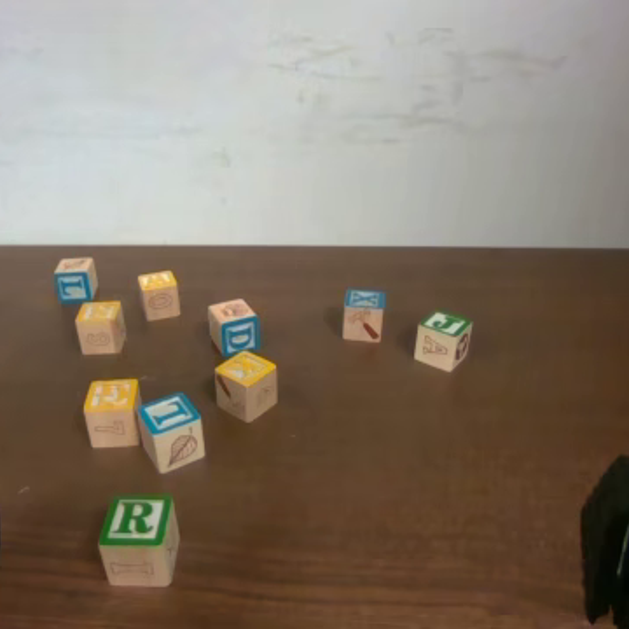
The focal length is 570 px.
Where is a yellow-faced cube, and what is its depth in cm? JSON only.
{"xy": [245, 376], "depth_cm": 36.8}
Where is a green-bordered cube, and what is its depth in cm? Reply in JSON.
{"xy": [140, 540], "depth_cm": 25.9}
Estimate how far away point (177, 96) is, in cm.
56.2
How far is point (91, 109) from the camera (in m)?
0.57
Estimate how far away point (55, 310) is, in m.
0.52
